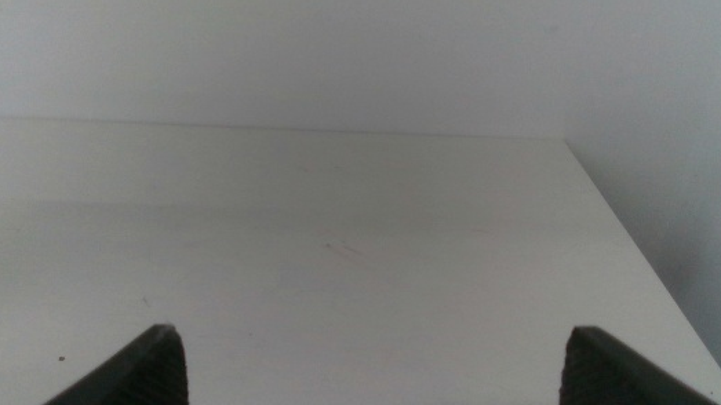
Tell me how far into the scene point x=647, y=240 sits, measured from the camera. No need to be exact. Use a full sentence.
Point x=647, y=240 lies at roughly 73 centimeters from the camera.
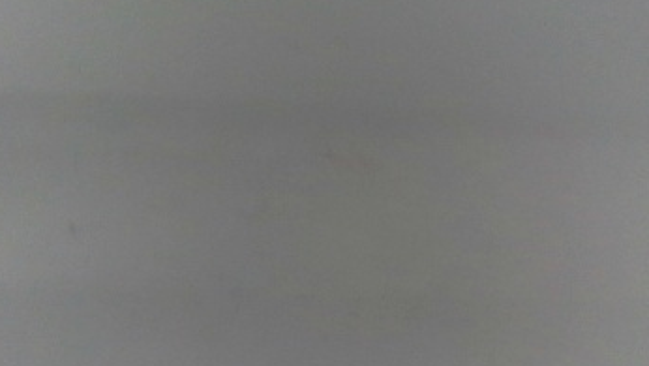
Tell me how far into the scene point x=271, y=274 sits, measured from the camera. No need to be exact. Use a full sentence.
Point x=271, y=274 lies at roughly 36 centimeters from the camera.
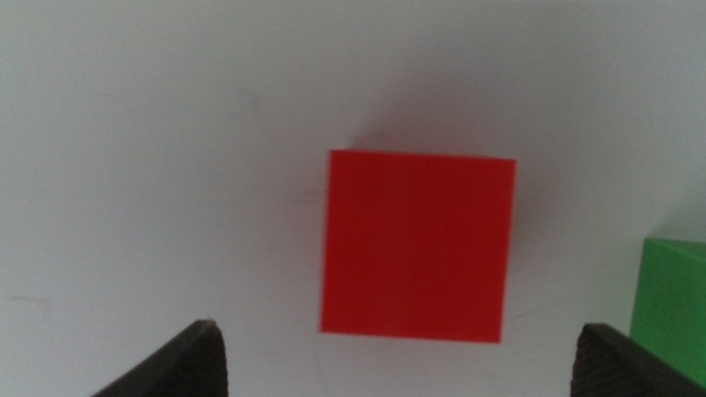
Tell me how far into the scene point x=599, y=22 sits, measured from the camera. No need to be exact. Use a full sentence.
Point x=599, y=22 lies at roughly 19 centimeters from the camera.
